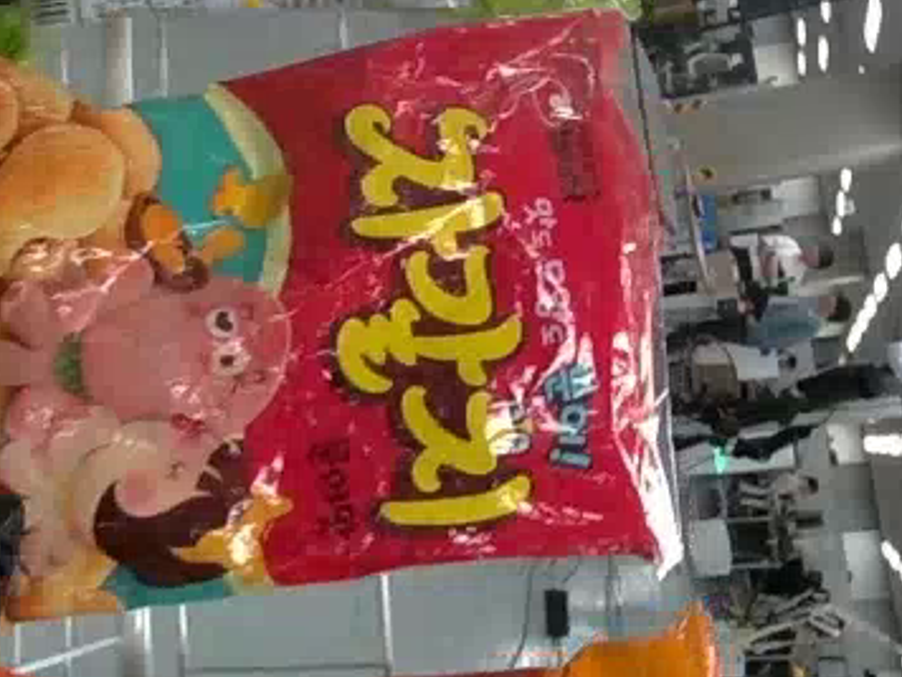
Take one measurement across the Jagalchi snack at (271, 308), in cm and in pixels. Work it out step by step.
Physical span ≈ 15.4 cm
Opposite edges: (251, 77), (295, 582)
Apparent span = √((295 - 251)² + (582 - 77)²) = 507 px
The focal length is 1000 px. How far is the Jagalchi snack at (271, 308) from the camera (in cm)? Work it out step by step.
Distance from the camera = focal length × physical span / apparent span = 1000 × 15.4 / 507 = 30.4 cm
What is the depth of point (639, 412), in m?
0.300
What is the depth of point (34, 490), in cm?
26.2
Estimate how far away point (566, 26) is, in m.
0.324
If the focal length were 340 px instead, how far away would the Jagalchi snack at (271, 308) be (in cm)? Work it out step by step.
Distance from the camera = focal length × physical span / apparent span = 340 × 15.4 / 507 = 10.3 cm
